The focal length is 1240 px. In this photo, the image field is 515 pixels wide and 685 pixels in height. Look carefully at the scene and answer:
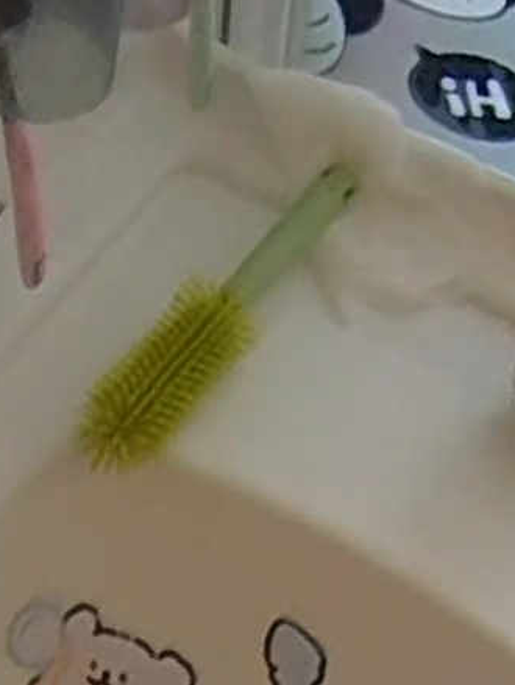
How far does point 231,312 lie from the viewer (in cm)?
61.1

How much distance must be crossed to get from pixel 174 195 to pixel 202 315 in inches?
4.74

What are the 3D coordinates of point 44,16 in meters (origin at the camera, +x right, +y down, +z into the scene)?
(-0.084, -0.129, 0.484)

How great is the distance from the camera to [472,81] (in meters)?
0.804

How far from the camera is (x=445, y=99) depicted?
825 millimetres

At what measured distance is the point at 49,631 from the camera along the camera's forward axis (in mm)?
622

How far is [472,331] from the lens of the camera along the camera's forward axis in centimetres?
64.9

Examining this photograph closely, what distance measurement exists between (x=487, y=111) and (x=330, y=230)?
0.199 m

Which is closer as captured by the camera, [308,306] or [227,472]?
[227,472]

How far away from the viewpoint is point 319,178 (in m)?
0.675

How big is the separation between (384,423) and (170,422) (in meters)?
0.112

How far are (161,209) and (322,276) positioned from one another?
10.1 cm

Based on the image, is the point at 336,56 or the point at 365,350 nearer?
the point at 365,350

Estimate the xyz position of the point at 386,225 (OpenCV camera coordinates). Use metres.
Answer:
(0.069, -0.063, 0.664)

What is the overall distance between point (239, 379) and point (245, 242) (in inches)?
4.42

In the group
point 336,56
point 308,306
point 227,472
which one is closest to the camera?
point 227,472

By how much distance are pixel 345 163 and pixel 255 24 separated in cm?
22.6

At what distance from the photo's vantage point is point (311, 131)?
682 mm

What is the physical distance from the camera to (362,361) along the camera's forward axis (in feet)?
2.106

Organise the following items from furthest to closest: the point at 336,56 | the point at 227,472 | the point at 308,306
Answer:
the point at 336,56 > the point at 308,306 > the point at 227,472

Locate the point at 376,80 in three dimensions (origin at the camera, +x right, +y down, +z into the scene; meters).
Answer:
(0.082, -0.180, 0.848)

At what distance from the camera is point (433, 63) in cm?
81.2

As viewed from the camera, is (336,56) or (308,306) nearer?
(308,306)
